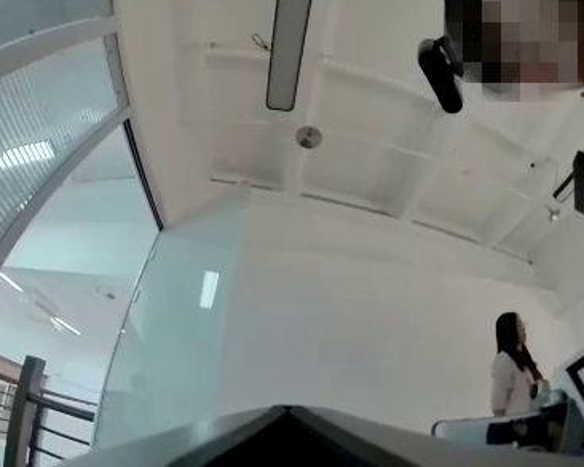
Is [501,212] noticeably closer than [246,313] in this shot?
No

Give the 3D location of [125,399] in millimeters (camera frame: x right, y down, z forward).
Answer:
(-949, 876, 963)

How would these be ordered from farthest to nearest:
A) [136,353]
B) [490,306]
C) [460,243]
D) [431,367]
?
[460,243] > [490,306] > [431,367] > [136,353]

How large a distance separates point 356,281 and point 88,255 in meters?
2.671

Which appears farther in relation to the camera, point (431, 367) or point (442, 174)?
point (442, 174)

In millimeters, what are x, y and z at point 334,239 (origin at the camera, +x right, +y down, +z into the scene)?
(441, 61, 2514)

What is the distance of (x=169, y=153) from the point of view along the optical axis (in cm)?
170.1

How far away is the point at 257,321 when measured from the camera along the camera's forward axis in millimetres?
1646

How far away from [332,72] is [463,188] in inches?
81.91

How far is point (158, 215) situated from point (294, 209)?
1487mm

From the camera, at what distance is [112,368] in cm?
100.4

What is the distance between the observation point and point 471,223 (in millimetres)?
3106

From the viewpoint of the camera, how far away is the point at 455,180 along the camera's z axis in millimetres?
2697

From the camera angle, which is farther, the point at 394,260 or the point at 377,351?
the point at 394,260

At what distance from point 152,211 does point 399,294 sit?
2166 millimetres

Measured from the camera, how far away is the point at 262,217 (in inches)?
100.79

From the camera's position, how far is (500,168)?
2.460 m

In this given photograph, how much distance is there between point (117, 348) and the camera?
1.088 meters

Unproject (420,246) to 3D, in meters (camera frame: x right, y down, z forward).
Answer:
(1.557, 0.108, 2.744)

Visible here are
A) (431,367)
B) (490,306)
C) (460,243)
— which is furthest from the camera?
(460,243)

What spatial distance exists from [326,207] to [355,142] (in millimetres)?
805

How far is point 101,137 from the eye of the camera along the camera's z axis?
0.934 meters

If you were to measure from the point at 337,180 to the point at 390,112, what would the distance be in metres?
0.985
